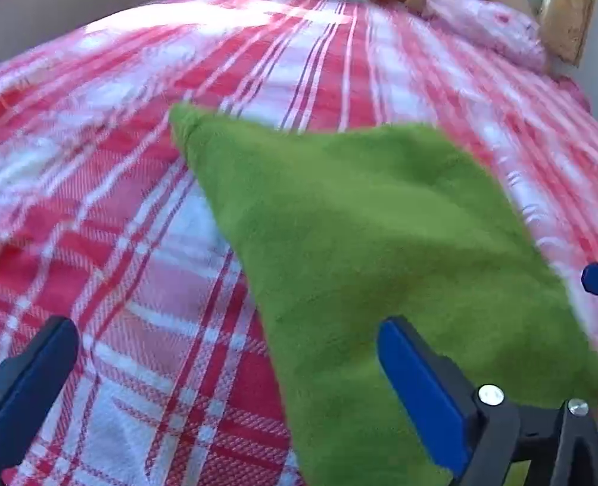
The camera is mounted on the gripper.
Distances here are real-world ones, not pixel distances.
Between point <520, 236> and point <145, 413>, what's the distance?

Approximately 22.5 centimeters.

Does the checked bedspread at <9, 224> appear closer to the camera than point <325, 268> in this picture?

No.

For the log: distance between the checked bedspread at <9, 224> and point <8, 206>?

About 2.2 centimeters.

If I drew a straight line from point <339, 11> to point <325, 268>, how long would it be?

Approximately 109.0 centimeters.

Distance of point <334, 460> relative to point <470, 149>?

About 39.8 centimeters apart.

From the camera's point of view, which is nearer: point <334, 460> or point <470, 149>?

That would be point <334, 460>.

